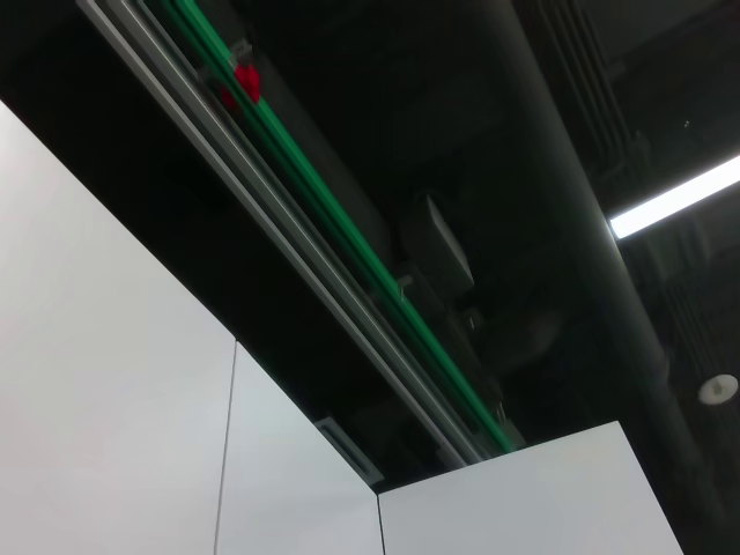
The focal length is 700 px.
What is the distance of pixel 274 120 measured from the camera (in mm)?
2247

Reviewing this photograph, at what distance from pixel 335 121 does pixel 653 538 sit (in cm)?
196.2

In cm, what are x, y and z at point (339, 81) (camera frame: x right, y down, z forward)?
(-8.3, -70.7, 249.8)

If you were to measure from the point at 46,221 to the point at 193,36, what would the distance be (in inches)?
51.60

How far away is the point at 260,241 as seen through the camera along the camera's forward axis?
7.874 feet

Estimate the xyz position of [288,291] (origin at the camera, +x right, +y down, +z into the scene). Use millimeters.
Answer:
(-273, 40, 2580)

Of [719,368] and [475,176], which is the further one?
[719,368]

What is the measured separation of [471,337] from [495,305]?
0.222 meters

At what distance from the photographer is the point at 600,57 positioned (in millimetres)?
2626

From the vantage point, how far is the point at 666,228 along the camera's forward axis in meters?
3.233

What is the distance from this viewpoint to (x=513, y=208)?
9.548ft

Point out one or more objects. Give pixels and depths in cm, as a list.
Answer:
- green rail (348,221): 252.6 cm

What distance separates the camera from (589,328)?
11.231ft

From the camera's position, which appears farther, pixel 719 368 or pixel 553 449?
pixel 719 368

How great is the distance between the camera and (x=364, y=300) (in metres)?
2.678

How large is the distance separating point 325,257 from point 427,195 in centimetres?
59.4

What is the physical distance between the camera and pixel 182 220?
2310mm

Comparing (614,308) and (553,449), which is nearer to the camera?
(553,449)
